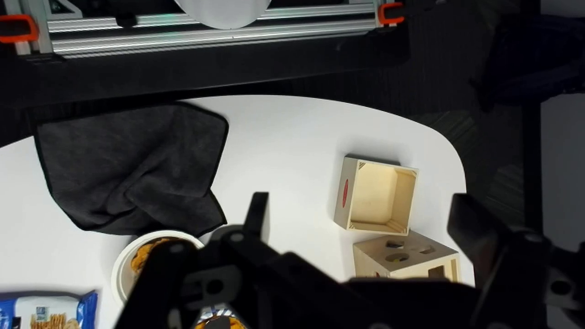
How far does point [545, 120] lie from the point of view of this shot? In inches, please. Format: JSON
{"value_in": 65.4}
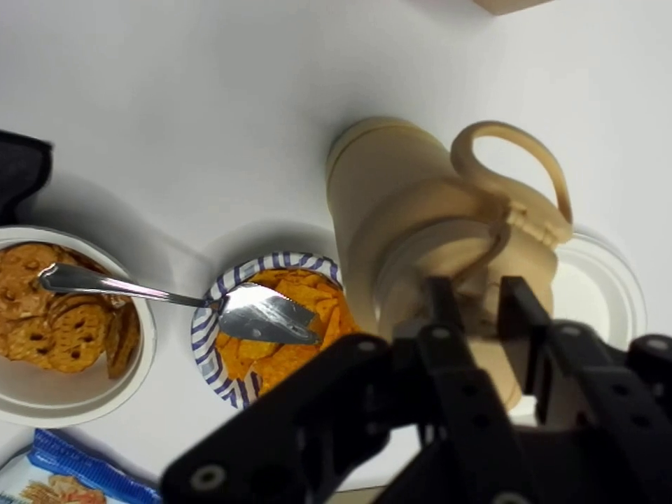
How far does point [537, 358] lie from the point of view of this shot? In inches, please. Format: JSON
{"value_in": 5.1}
